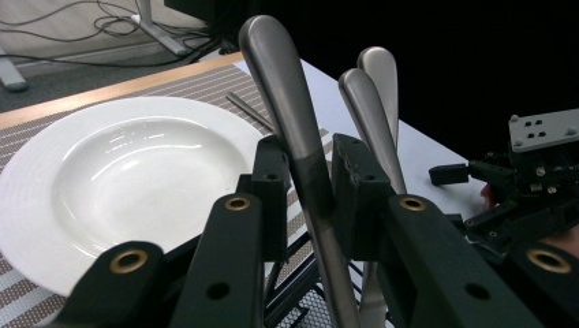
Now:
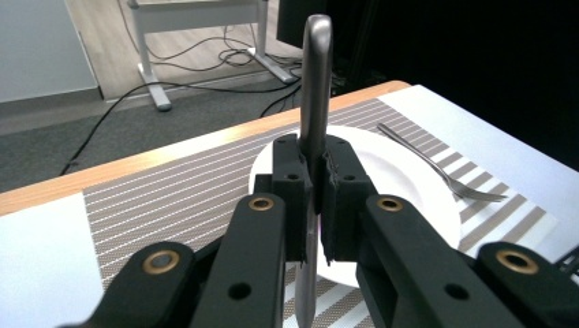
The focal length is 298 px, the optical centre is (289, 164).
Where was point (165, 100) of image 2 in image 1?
[18, 78]
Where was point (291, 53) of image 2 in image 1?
[185, 23]
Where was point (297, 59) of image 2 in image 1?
[191, 29]
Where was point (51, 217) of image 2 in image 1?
out of view
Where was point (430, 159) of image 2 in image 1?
hidden
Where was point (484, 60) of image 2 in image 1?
[365, 29]
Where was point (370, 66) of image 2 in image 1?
hidden
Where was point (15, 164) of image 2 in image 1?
out of view
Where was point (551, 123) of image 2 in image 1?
[420, 88]
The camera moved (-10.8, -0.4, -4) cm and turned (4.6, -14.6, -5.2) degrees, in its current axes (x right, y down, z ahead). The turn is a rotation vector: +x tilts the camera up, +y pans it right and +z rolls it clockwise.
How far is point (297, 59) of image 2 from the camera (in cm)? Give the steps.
Match in image 1: (191, 29)
Lens distortion: small
With the camera's turn undone = (191, 29) rotated by (-4.6, 14.6, 5.2) degrees = (282, 58)
Shift in x = 282 − 297 = -15 px
Pixels from centre = 282 − 289 = -7 px
Depth = (focal length × move right − pixels from centre × move ahead) ÷ shift = (298 × (-10.8) − (-7) × (-4)) ÷ (-15) = (-3218.4 − 28) ÷ (-15) = -3246.4 ÷ (-15) = 216.4 cm
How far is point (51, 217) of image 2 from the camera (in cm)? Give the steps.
Match in image 1: out of view, so can't triangulate
Estimated depth ≈ 28.1 cm
